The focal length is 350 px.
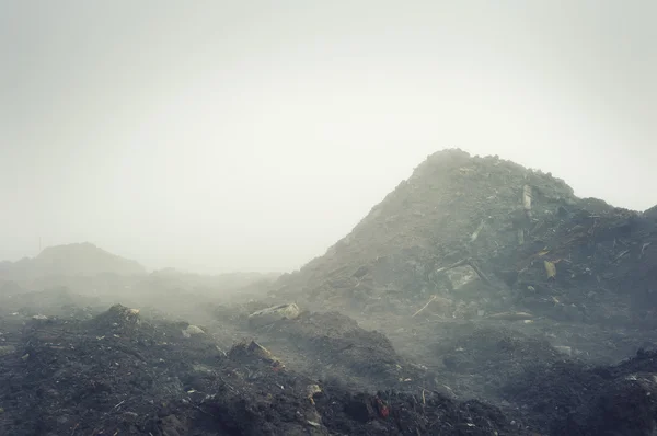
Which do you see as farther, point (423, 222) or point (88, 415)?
point (423, 222)

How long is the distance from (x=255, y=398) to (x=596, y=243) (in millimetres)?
16940

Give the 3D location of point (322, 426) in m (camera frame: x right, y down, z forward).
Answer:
(-0.10, 3.61, 5.98)

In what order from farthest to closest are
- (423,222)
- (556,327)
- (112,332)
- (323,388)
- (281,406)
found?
1. (423,222)
2. (556,327)
3. (112,332)
4. (323,388)
5. (281,406)

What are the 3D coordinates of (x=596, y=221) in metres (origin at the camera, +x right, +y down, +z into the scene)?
(13.19, 0.19, 17.03)

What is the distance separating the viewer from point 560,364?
921 cm

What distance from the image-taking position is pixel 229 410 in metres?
6.18

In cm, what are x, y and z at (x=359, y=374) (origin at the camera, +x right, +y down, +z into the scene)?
(91, 455, 1008)

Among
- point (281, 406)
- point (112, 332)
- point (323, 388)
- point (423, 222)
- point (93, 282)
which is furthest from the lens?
point (93, 282)

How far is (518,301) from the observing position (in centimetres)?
1559

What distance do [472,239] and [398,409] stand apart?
46.4ft

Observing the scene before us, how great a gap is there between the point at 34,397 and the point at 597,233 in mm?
21200

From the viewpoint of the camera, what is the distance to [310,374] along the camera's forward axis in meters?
10.3

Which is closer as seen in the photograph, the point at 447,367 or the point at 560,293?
the point at 447,367

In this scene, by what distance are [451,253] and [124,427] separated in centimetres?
1599

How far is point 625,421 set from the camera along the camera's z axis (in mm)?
6223

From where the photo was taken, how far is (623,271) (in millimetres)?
14742

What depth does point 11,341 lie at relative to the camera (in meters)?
11.7

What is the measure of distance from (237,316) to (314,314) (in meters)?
4.09

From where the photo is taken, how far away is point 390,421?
622 cm

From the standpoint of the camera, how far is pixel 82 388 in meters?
7.50

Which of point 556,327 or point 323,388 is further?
point 556,327

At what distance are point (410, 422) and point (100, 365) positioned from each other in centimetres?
751
